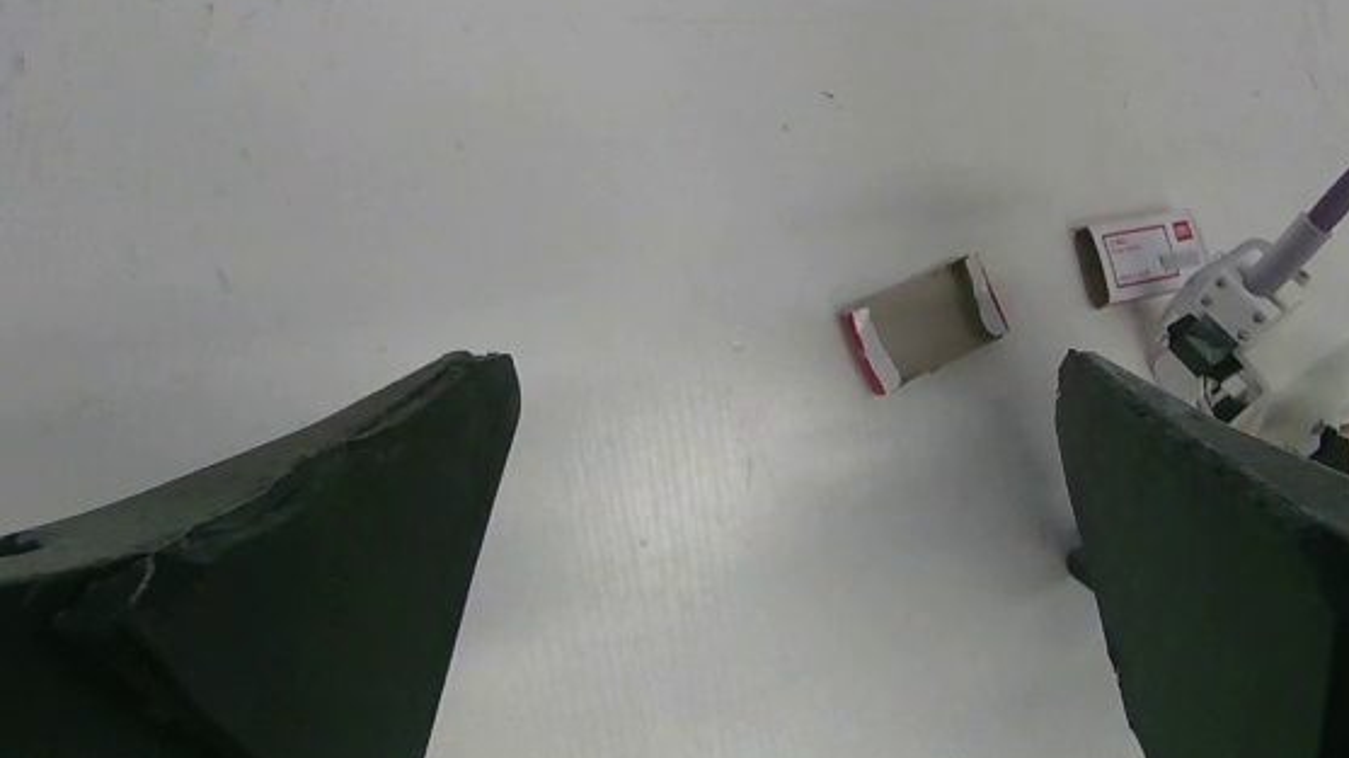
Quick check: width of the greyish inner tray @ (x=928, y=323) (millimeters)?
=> Approximately 40 mm
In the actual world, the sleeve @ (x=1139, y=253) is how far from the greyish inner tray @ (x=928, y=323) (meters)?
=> Approximately 0.120 m
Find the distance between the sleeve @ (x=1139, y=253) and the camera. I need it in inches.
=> Approximately 18.0 in
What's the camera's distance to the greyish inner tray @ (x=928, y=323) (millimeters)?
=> Approximately 416 mm
